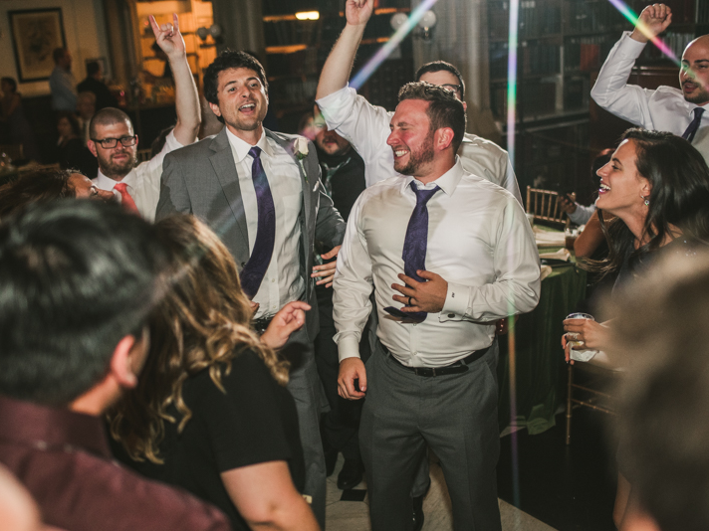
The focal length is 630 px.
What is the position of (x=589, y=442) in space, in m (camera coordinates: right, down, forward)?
(1.19, 0.90, 3.17)

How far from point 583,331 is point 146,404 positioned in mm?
1346

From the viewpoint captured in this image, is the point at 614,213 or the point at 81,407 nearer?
the point at 81,407

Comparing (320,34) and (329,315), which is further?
(320,34)

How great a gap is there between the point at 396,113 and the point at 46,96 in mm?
10773

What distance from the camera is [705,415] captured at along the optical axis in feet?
2.19

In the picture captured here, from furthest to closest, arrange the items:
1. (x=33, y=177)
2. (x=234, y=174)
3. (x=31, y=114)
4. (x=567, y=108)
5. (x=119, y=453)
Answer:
(x=31, y=114), (x=567, y=108), (x=234, y=174), (x=33, y=177), (x=119, y=453)

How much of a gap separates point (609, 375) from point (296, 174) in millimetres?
1811

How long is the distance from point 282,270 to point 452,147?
78 cm

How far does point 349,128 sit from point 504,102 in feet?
14.5

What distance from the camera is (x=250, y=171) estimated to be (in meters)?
2.36

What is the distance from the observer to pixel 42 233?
76 cm

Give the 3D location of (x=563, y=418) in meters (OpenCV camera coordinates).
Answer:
(1.14, 0.83, 3.40)

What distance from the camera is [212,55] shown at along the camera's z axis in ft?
34.6

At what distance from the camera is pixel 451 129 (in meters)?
2.07

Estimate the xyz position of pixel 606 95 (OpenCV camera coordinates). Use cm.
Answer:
(133, -90, 328)

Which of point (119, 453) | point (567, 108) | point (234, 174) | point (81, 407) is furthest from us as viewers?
point (567, 108)

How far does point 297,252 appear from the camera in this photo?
2.42 m

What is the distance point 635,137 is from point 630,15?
452cm

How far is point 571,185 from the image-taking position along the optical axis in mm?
7083

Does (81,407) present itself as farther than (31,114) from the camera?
No

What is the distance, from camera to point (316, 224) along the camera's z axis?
103 inches

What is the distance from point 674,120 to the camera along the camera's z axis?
3194 millimetres
